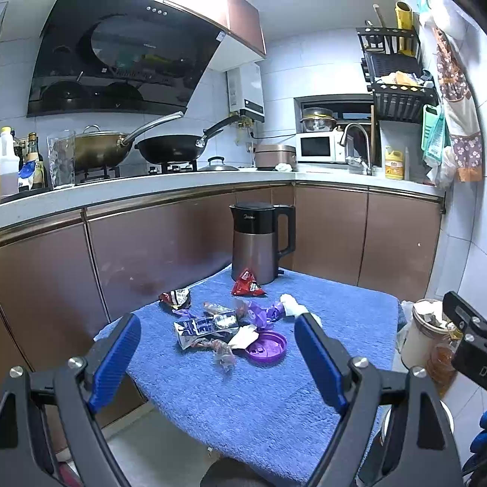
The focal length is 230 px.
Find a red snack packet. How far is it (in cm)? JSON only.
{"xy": [247, 286], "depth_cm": 62.7}
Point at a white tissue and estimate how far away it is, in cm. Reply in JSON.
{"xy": [292, 308], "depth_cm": 50.0}
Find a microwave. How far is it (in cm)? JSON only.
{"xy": [313, 146], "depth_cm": 155.9}
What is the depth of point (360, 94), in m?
1.191
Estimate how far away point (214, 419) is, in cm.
27.7
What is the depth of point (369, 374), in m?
0.064
